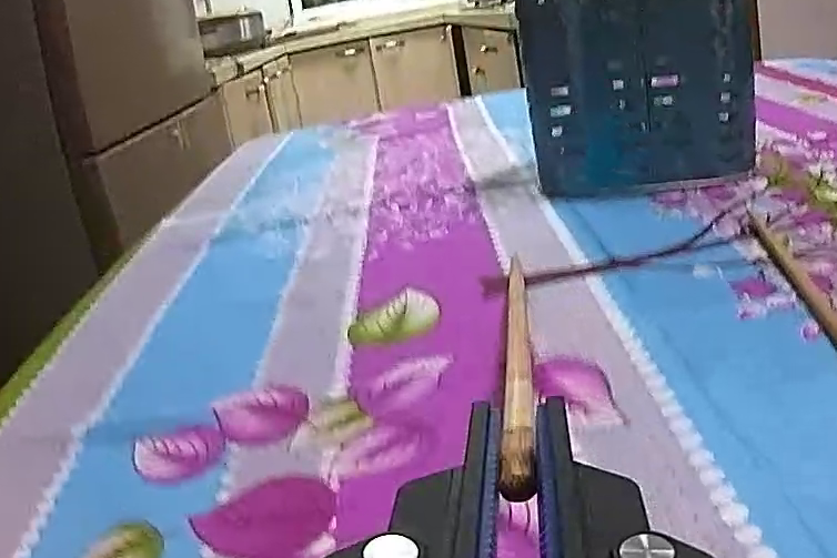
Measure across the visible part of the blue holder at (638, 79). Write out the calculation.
Physical size ~ 14.6 cm
Edges: (525, 91), (753, 71)
Apparent size = sqrt((753 - 525)**2 + (91 - 71)**2) = 229 px
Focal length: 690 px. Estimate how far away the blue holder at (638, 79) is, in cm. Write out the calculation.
Distance from the camera = focal length * physical size / apparent size = 690 * 14.6 / 229 = 44.0 cm
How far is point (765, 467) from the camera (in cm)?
18.9
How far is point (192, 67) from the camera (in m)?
1.21
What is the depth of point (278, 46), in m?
2.96
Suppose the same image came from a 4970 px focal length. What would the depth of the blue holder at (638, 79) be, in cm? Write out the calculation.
Distance from the camera = focal length * physical size / apparent size = 4970 * 14.6 / 229 = 316.9 cm
